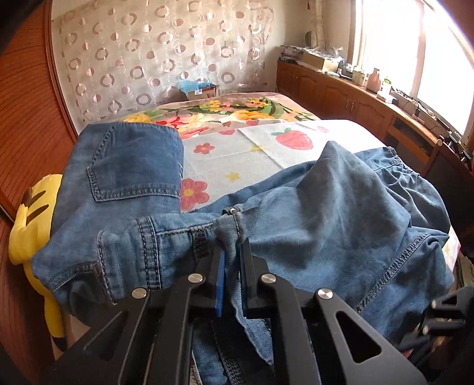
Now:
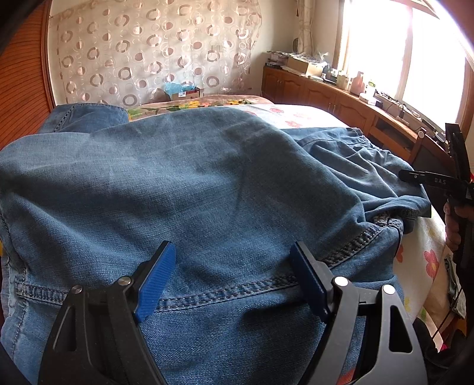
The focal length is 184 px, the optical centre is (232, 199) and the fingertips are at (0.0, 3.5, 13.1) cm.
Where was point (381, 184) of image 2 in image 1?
[416, 213]
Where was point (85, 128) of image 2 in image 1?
[145, 161]
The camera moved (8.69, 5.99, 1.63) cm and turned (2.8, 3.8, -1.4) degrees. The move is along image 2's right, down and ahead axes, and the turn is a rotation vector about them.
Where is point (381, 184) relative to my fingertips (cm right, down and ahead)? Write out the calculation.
Same point in image 1: (416, 213)
Lens distortion: too large to triangulate
Depth by eye ≈ 17.8 cm
Right of the camera ≈ 19.1 cm
Down from the camera ≈ -2.0 cm
From the fingertips = (right, down, depth) − fingertips = (19.1, -2.0, 17.8) − (0.0, 3.5, 13.1) = (19.1, -5.5, 4.7) cm
Between the fingers? no
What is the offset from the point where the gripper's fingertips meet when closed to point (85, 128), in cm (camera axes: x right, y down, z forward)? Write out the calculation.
Same point in image 1: (145, 161)
Lens distortion: too large to triangulate
Depth by eye ≈ 18.1 cm
Right of the camera ≈ -20.7 cm
Down from the camera ≈ -10.0 cm
From the fingertips = (right, down, depth) − fingertips = (-20.7, -10.0, 18.1) − (0.0, 3.5, 13.1) = (-20.7, -13.5, 5.0) cm
Between the fingers? no
